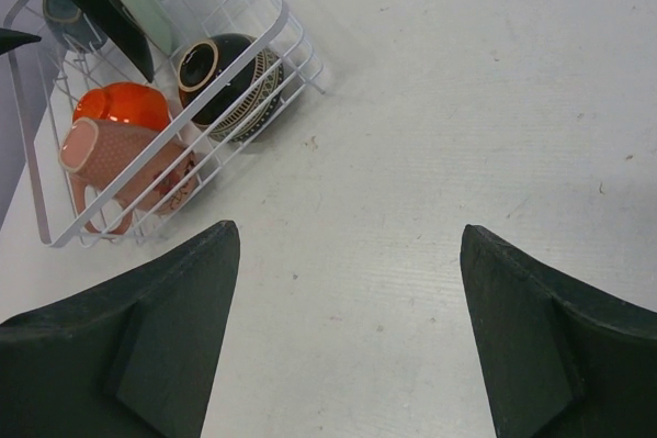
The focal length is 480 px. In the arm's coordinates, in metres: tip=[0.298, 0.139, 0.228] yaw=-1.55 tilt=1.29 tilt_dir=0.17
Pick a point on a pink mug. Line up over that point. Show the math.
Pink mug: at (104, 144)
Where the gripper would land: (504, 303)
Error right in the picture ≈ -0.300 m
Error up in the picture ≈ 0.140 m
Picture right, in the arm's axes = (cos(yaw), sin(yaw)) = (cos(-1.55), sin(-1.55)) = (0.021, -1.000)
Picture up, in the arm's axes = (-sin(yaw), cos(yaw)) = (1.000, 0.021)
Move = error right · picture right + error up · picture up = -0.300 · (0.021, -1.000) + 0.140 · (1.000, 0.021) = (0.134, 0.303) m
New position = tip + move = (0.298, 0.139) + (0.134, 0.303) = (0.432, 0.442) m
Length of the move = √(0.134² + 0.303²) = 0.331 m
Lined up already (within 0.02 m)? 0.331 ≥ 0.02, so no
